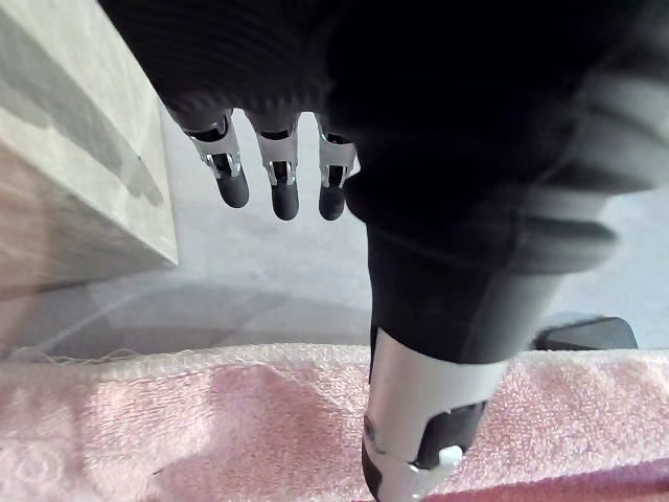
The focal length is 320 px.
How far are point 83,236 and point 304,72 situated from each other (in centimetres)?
12.7

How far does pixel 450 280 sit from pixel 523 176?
0.018 m

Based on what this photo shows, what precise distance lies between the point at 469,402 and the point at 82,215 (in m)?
0.141

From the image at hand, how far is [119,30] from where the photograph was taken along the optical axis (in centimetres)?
5.9

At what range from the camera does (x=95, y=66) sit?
117mm

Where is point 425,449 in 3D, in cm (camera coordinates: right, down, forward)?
(1.8, 4.0, 6.8)

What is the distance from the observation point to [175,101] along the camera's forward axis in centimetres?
7.6

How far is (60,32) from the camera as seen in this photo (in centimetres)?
9.7

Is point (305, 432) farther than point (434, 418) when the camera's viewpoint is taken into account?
Yes

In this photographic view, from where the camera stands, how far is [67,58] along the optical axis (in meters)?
0.099

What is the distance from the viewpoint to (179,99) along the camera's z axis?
0.075m

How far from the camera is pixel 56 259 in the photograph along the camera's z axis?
5.77 inches

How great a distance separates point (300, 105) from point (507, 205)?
2.05 inches

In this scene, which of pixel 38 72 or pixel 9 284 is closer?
pixel 38 72

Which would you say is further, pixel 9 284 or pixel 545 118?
pixel 9 284

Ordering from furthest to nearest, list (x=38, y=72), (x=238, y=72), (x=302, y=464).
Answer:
(x=302, y=464)
(x=38, y=72)
(x=238, y=72)

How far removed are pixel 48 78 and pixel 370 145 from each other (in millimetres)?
102

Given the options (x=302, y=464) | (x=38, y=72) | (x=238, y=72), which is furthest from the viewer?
(x=302, y=464)

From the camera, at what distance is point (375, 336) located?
67mm

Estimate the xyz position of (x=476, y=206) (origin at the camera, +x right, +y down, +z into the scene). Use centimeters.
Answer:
(2.0, -0.8, 4.7)

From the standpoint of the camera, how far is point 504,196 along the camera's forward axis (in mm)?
46

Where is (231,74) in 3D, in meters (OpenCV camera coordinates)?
(-0.023, -0.038, 0.064)

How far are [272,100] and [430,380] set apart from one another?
0.070m
